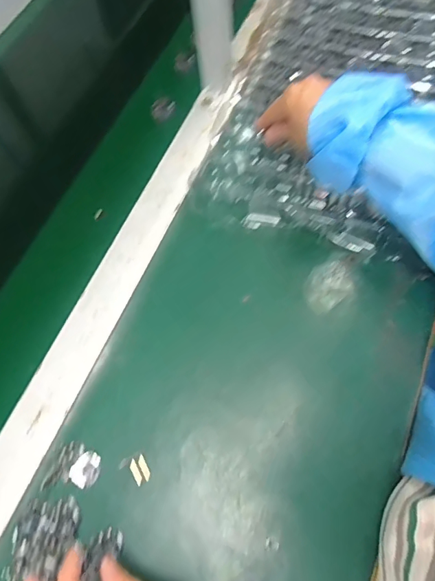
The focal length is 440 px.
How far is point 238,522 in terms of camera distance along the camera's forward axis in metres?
0.372

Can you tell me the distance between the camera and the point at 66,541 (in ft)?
1.228

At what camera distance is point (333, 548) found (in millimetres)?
364

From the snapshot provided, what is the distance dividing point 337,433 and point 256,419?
7.4 cm

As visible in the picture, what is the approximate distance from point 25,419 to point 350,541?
311 mm

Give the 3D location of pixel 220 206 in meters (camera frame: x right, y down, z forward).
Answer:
(0.003, -0.095, 0.497)

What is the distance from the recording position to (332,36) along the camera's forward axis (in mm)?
564

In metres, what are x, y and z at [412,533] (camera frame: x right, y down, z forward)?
(0.128, 0.159, 0.290)

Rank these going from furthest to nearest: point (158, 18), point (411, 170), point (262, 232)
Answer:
point (158, 18), point (262, 232), point (411, 170)

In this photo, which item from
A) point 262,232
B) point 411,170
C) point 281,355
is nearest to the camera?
point 411,170

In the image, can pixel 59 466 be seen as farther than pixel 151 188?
No

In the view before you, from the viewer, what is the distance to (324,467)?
1.280 feet

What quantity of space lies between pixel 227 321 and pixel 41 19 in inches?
26.52

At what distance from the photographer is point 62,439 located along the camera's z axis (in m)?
0.410

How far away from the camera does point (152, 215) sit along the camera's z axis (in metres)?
0.500

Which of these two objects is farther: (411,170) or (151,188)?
(151,188)

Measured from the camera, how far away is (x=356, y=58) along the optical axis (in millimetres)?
540

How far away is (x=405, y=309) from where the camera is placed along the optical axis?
43.7cm

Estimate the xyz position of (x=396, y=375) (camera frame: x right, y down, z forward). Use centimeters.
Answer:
(17.0, 8.0, 41.4)

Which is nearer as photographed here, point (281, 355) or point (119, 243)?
point (281, 355)

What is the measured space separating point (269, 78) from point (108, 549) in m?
0.529

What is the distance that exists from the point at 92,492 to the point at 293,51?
555 mm

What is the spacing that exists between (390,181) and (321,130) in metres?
0.078
